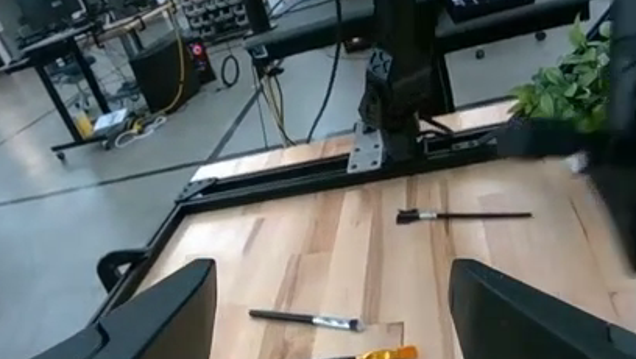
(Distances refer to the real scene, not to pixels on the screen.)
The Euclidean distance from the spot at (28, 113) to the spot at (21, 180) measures 5.8 feet.
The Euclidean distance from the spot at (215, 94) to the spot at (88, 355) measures 15.9 feet.
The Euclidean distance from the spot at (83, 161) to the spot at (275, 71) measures 11.3 feet.
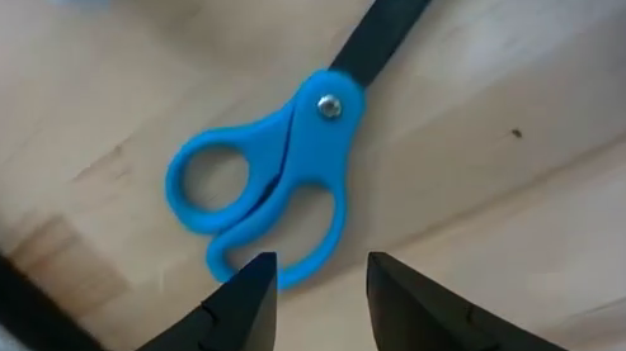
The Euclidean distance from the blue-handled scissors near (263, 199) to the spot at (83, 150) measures 0.2 feet.
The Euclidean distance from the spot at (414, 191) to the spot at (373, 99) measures 0.1 feet.
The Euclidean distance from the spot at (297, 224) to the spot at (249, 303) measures 0.2 feet.
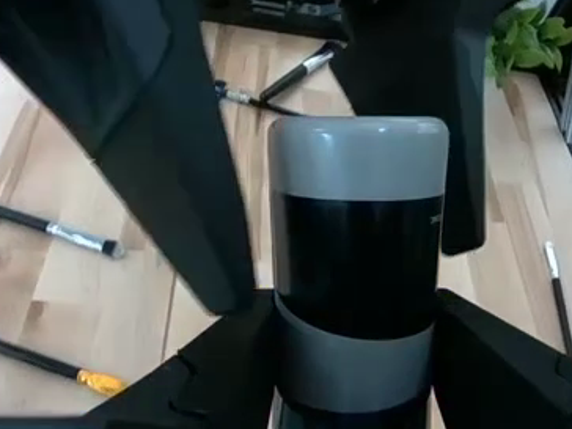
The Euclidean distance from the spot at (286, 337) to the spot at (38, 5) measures 0.2 feet.
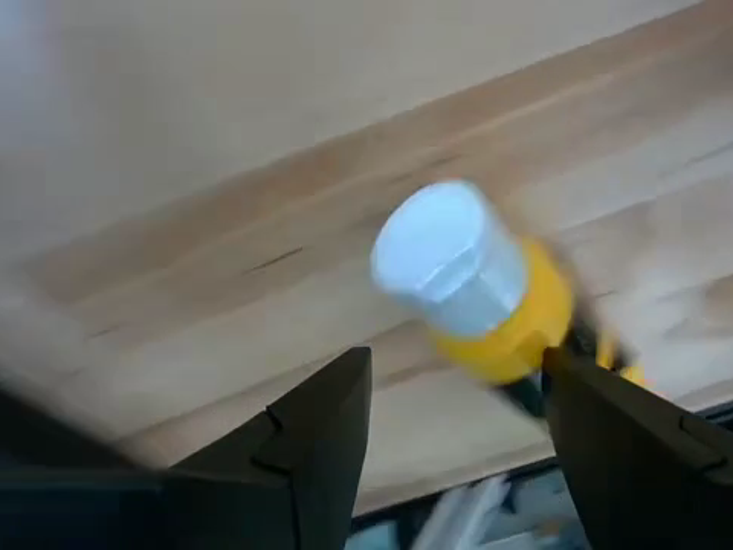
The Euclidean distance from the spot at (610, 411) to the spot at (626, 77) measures 0.2 feet.
